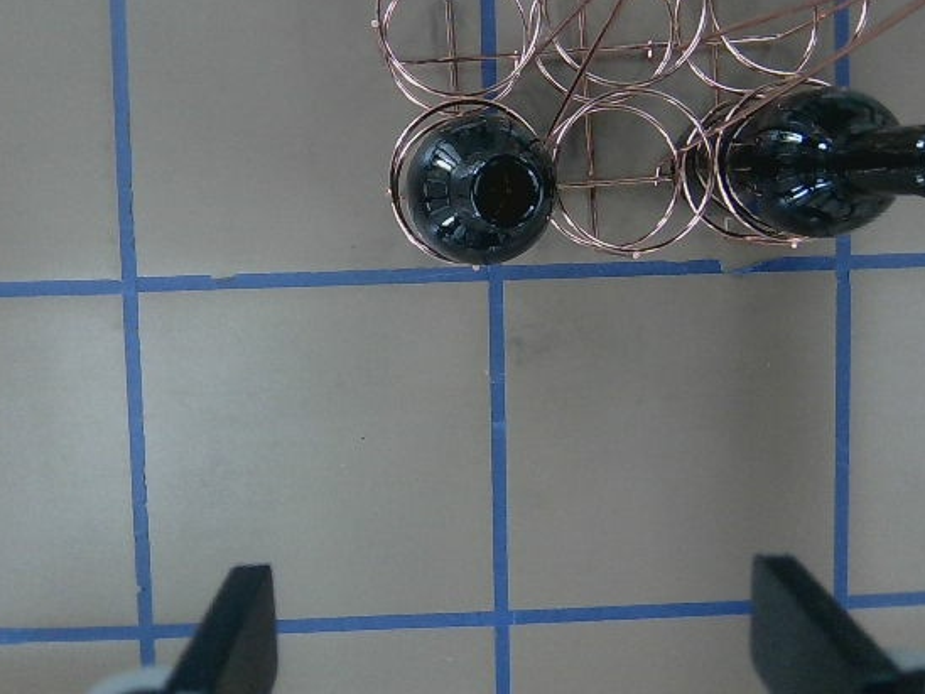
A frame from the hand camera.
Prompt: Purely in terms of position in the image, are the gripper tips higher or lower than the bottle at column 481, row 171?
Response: lower

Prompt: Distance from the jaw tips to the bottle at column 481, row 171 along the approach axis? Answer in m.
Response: 0.116 m

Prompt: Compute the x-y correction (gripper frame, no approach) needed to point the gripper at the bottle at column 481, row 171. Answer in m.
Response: 0.001 m left / 0.089 m up

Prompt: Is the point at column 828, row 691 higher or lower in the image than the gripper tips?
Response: lower

